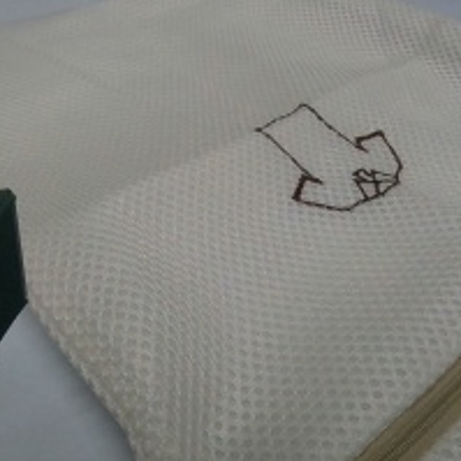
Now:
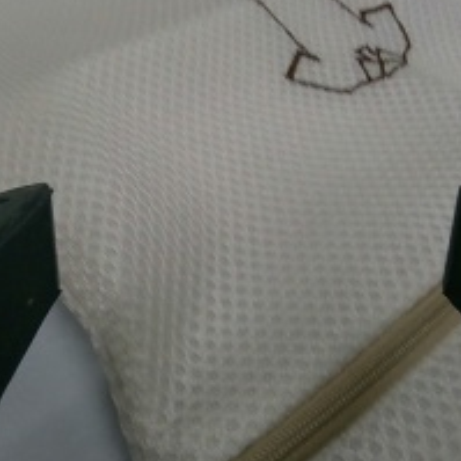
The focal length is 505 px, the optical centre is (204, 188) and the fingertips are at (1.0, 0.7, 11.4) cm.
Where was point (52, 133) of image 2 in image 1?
[94, 254]
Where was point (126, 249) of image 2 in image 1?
[158, 354]
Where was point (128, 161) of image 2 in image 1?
[158, 277]
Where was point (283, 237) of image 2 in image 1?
[296, 341]
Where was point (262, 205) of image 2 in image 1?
[275, 313]
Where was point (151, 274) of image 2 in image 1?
[180, 377]
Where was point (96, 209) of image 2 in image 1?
[132, 320]
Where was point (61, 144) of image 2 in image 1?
[102, 264]
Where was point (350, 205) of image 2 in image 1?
[354, 311]
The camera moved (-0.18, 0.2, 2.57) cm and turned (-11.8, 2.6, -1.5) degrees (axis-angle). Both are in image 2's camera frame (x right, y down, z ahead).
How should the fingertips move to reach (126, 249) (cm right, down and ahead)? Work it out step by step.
Match in image 1: (158, 354)
Lens distortion: small
With the camera's turn undone = (158, 354) rotated by (11.8, -2.6, 1.5) degrees = (134, 244)
Shift in x = 134 - 126 = 8 px, too small to triangulate
Estimated depth: about 13.3 cm
Right of the camera = (x - centre x) * depth / focal length = (126 - 204) * 13.3 / 505 = -2.1 cm
Down from the camera = (y - centre y) * depth / focal length = (249 - 188) * 13.3 / 505 = 1.6 cm
Offset = (right, down, depth) - fingertips = (-2.1, 1.6, 13.3) - (1.0, 0.7, 11.4) = (-3.1, 0.9, 1.9) cm
Between the fingers? no
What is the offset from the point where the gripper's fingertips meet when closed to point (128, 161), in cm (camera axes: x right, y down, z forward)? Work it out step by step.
Match in image 1: (158, 277)
Lens distortion: small
With the camera's turn undone = (158, 277) rotated by (11.8, -2.6, 1.5) degrees = (135, 171)
Shift in y = 171 - 161 = 10 px
Pixels from centre = 171 - 188 = -17 px
Depth = (focal length * move down - pixels from centre * move ahead) / shift = (505 * 0.2 - (-17) * 2.57) / 10 = (101 - (-43.69)) / 10 = 144.69 / 10 = 14.5 cm
Right of the camera = (x - centre x) * depth / focal length = (128 - 204) * 14.5 / 505 = -2.2 cm
Down from the camera = (y - centre y) * depth / focal length = (161 - 188) * 14.5 / 505 = -0.8 cm
Offset = (right, down, depth) - fingertips = (-2.2, -0.8, 14.5) - (1.0, 0.7, 11.4) = (-3.2, -1.5, 3.1) cm
Between the fingers? no
